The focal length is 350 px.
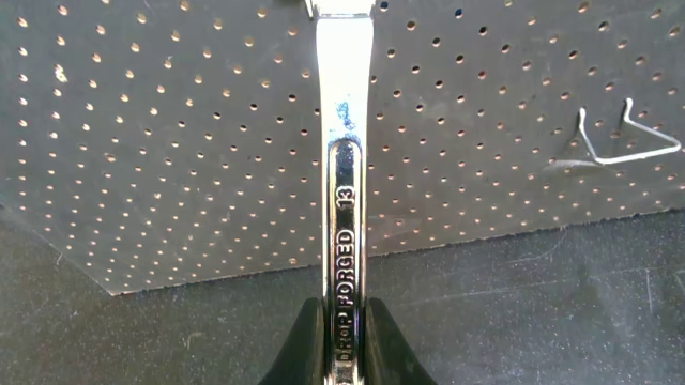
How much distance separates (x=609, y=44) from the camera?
0.20m

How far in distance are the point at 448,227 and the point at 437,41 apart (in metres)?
0.16

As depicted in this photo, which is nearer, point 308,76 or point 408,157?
point 308,76

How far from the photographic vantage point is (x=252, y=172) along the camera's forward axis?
0.850 feet

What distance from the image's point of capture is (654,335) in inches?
9.69

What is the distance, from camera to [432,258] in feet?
1.03

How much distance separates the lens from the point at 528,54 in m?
0.20

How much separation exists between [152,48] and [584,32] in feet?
0.80

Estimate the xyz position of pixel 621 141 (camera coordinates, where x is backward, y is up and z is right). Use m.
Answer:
(-0.239, 0.036, 0.199)

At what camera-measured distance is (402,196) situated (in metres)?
0.28

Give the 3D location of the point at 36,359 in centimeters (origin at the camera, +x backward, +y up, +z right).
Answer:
(-34.9, -16.9, -30.2)

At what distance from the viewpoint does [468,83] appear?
212 millimetres

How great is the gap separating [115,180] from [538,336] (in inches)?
13.60

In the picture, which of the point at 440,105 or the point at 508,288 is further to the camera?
the point at 508,288

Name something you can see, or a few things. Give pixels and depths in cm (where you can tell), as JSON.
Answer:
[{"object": "wire hook", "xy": [641, 156]}, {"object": "wrench shaft", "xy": [345, 160], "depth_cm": 8.5}]

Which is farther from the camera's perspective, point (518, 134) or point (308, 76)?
point (518, 134)

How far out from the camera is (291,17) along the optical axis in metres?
0.19

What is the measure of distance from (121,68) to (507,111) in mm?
243
